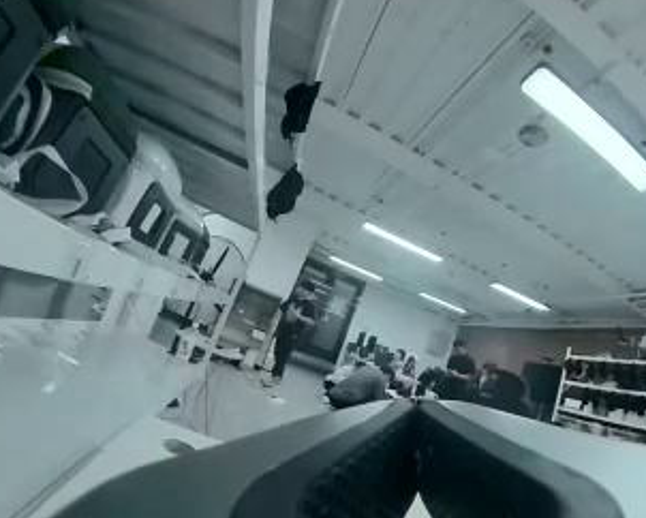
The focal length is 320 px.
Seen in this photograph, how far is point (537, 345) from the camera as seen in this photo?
4.379 meters

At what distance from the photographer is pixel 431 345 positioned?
477.7 centimetres

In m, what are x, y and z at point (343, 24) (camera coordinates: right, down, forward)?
(0.060, -1.604, 1.939)

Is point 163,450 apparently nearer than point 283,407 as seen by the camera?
Yes

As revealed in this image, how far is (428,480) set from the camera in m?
0.094

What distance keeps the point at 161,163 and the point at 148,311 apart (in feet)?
4.848

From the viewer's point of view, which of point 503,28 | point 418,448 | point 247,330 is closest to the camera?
point 418,448

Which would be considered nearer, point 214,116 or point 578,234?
point 214,116

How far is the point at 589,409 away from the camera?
3.264m

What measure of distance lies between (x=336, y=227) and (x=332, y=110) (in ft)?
7.847

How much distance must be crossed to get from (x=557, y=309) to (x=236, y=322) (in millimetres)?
5220

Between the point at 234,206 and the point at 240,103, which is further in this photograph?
the point at 234,206

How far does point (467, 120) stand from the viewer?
2.235 m

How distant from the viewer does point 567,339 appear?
4.098m

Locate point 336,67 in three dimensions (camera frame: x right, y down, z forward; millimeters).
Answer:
(49, -1525, 2373)

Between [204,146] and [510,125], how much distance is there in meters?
2.139

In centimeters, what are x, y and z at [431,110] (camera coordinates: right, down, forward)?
(81.7, -120.1, 232.4)

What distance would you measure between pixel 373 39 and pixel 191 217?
1760 mm

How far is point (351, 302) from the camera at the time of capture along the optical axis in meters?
5.088

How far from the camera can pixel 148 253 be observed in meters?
0.646

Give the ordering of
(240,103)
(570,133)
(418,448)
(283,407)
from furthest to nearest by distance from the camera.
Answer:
(283,407)
(570,133)
(240,103)
(418,448)

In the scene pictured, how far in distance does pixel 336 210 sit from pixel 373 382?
8.226 feet

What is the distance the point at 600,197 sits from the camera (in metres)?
2.167
